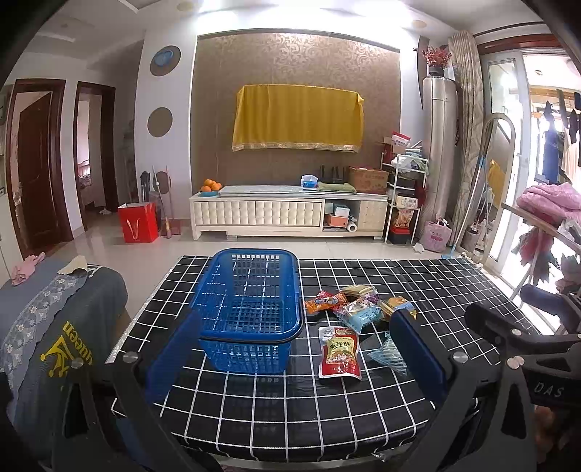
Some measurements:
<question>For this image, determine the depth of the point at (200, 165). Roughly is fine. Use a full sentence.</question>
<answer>The picture puts the point at (200, 165) at a depth of 2.0 m.</answer>
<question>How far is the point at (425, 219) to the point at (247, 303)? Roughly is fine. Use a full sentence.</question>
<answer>As the crow flies, the point at (425, 219) to the point at (247, 303) is 1.9 m.</answer>
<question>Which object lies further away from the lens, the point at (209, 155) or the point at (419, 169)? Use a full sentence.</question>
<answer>Of the point at (209, 155) and the point at (419, 169), the one sitting further away is the point at (209, 155).</answer>
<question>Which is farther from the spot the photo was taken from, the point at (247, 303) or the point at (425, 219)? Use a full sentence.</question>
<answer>Measured from the camera, the farther of the point at (247, 303) and the point at (425, 219) is the point at (425, 219).</answer>
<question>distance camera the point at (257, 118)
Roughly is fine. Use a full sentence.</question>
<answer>From the lens, the point at (257, 118) is about 1.7 m away.</answer>
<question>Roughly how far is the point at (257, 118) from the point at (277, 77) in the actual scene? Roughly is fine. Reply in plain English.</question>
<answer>Straight-line distance, the point at (257, 118) to the point at (277, 77): 0.5 m.</answer>
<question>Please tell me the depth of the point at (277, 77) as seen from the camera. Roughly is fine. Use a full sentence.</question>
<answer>In camera coordinates, the point at (277, 77) has a depth of 1.6 m.</answer>
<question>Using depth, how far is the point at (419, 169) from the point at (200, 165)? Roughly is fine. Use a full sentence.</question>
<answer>The vector from the point at (419, 169) to the point at (200, 165) has a length of 2.0 m.</answer>
